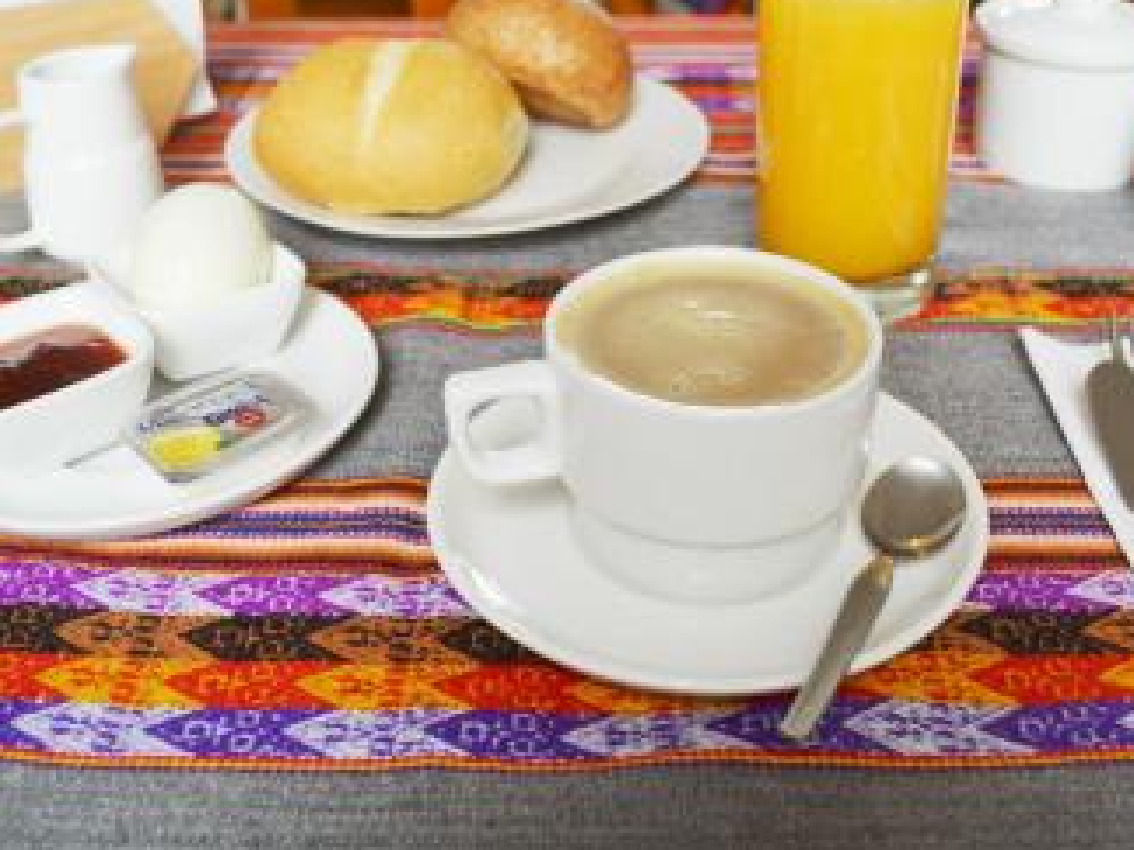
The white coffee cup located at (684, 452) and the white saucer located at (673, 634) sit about 50 millimeters from each other.
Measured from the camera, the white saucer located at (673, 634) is 459 millimeters away.
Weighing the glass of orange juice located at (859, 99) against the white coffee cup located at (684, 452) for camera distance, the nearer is the white coffee cup.
